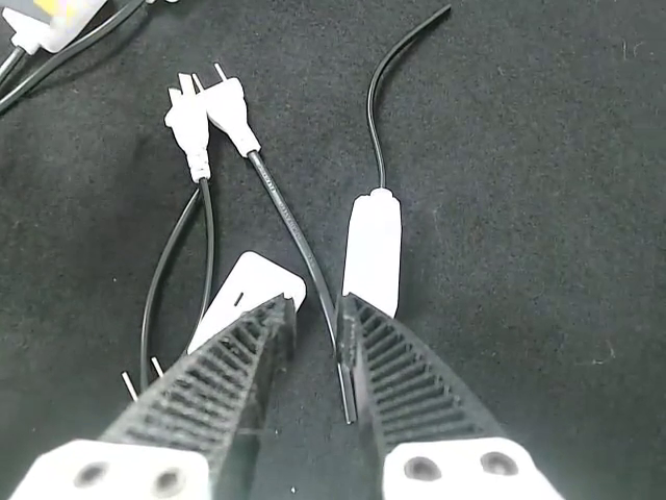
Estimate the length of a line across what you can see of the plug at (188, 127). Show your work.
Actual size ~ 1.7 cm
Opposite edges: (171, 129), (207, 126)
Size in pixels = sqrt((207 - 171)**2 + (129 - 126)**2) = 36 px
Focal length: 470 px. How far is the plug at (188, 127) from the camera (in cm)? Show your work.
Distance = focal length * actual size / size in pixels = 470 * 1.7 / 36 = 22.2 cm
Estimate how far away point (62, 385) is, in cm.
19.8
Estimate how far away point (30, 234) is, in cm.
22.1
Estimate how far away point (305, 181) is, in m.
0.222
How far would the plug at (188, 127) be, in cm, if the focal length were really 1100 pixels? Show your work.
Distance = focal length * actual size / size in pixels = 1100 * 1.7 / 36 = 51.9 cm
